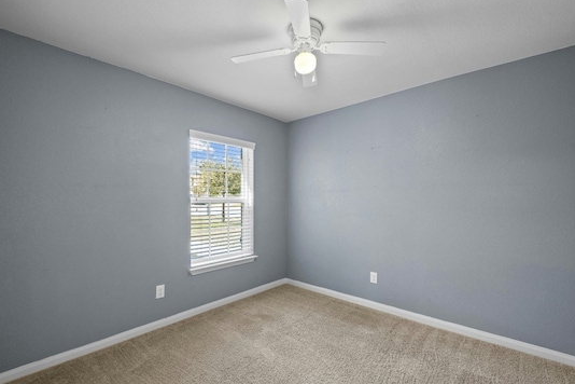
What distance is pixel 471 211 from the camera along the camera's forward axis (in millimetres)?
2631

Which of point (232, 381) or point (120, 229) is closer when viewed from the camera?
point (232, 381)

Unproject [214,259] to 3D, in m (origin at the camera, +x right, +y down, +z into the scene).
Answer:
(-0.85, 0.80, 3.29)

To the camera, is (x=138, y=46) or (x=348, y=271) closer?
(x=138, y=46)

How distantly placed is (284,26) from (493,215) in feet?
7.66

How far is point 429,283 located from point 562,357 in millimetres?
1029

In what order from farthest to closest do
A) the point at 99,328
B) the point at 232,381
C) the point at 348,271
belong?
1. the point at 348,271
2. the point at 99,328
3. the point at 232,381

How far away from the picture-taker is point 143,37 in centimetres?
207

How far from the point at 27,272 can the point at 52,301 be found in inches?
11.3

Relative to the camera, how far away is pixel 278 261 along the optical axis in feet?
13.3

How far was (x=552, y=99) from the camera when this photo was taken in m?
2.28

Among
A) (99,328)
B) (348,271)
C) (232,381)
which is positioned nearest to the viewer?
(232,381)

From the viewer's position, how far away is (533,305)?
7.56 feet

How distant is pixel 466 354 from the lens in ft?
7.53

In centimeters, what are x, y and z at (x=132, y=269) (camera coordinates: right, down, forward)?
(-141, 71, 255)

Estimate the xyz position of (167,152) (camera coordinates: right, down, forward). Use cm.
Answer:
(-120, -39, 283)

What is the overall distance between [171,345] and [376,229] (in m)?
2.37

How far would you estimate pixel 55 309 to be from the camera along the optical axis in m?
2.12

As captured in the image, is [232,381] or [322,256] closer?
[232,381]

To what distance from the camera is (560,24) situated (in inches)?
76.4

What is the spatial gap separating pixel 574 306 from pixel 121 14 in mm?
3822

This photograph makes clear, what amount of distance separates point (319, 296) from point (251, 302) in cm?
88

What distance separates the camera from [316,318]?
2.95 m
